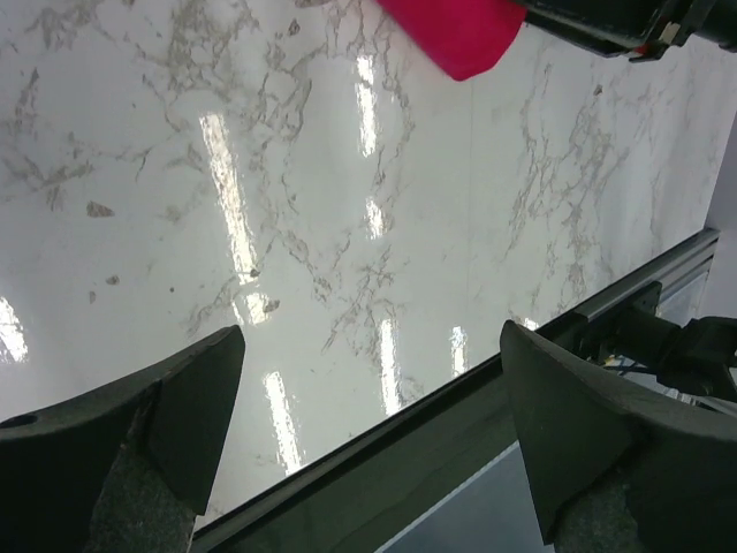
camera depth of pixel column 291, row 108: 23.6 centimetres
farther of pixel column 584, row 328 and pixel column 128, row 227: Pixel column 584, row 328
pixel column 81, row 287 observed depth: 20.5 centimetres
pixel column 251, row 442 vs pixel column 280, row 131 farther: Pixel column 251, row 442
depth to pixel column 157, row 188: 21.0 centimetres
